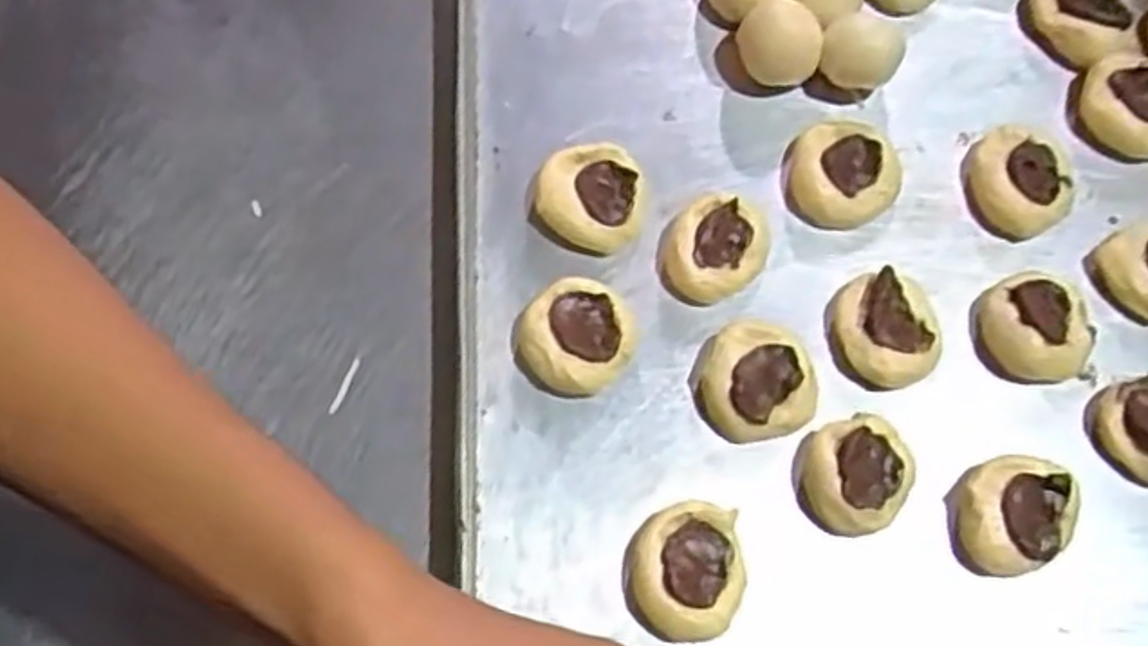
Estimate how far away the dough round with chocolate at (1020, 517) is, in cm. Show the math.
Edge pixels: (946, 513), (1078, 513)
Real size ~ 5.8 cm
Apparent size = 1078 - 946 = 132 px
Focal length ~ 1020 px
Depth = focal length * real size / apparent size = 1020 * 5.8 / 132 = 44.8 cm
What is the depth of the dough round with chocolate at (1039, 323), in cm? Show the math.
Edge pixels: (969, 329), (1094, 329)
Real size ~ 5.9 cm
Apparent size = 1094 - 969 = 125 px
Depth = focal length * real size / apparent size = 1020 * 5.9 / 125 = 48.1 cm
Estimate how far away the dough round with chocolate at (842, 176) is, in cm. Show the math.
Edge pixels: (782, 176), (901, 176)
Real size ~ 6.0 cm
Apparent size = 901 - 782 = 119 px
Depth = focal length * real size / apparent size = 1020 * 6.0 / 119 = 51.4 cm
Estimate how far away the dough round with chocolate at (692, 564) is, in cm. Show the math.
Edge pixels: (685, 502), (684, 644)
Real size ~ 6.1 cm
Apparent size = sqrt((685 - 684)**2 + (644 - 502)**2) = 142 px
Depth = focal length * real size / apparent size = 1020 * 6.1 / 142 = 43.8 cm
